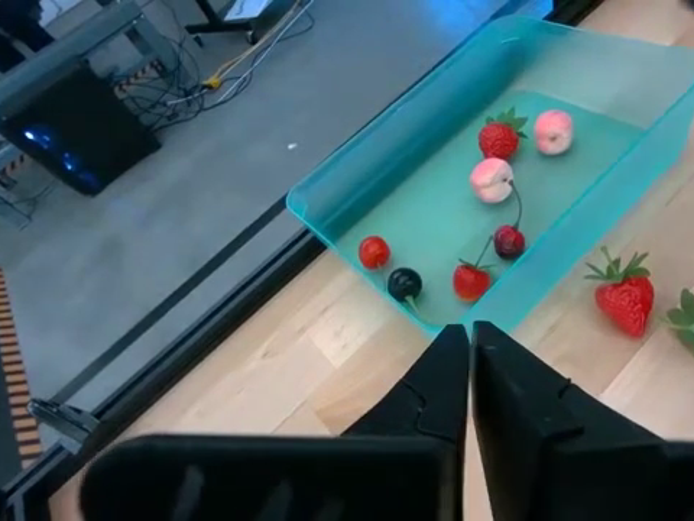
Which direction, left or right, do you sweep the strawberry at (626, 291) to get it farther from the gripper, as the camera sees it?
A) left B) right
B)
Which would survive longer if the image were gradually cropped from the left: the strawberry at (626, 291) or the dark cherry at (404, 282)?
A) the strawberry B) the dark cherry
A)
